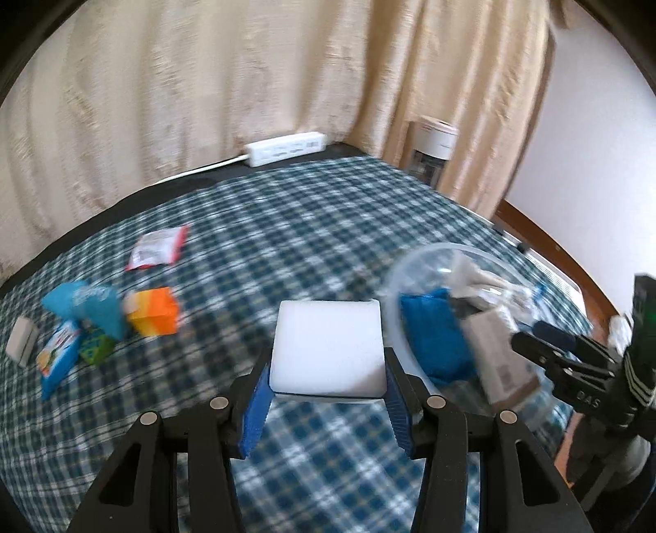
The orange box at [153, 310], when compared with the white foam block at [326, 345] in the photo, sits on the left.
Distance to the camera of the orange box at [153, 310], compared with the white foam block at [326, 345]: farther.
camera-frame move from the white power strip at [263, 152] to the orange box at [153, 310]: 21 mm to the left, 287 mm down and 254 mm back
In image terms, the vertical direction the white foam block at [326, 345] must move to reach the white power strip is up.
